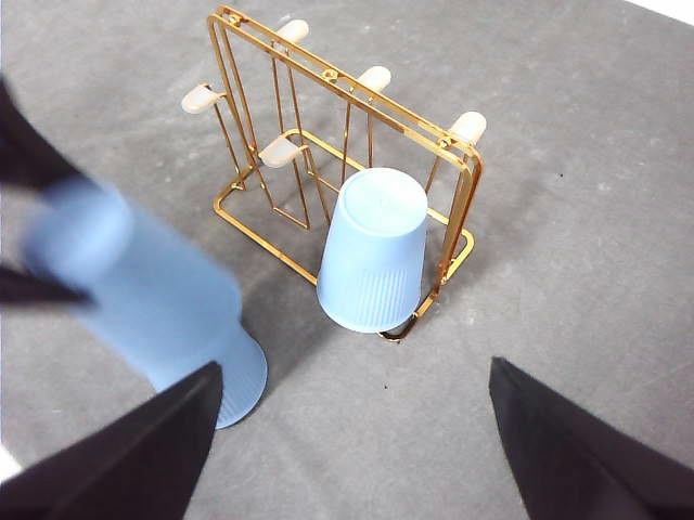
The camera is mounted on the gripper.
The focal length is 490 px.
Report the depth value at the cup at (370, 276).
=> 0.312 meters
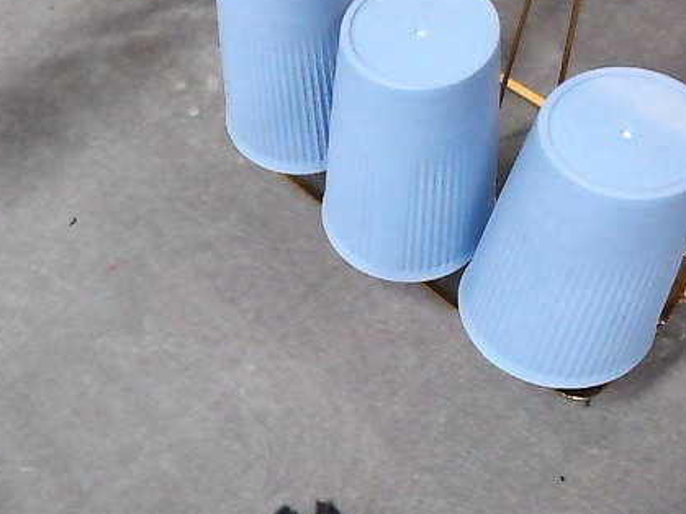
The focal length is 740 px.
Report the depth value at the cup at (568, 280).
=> 0.255 meters
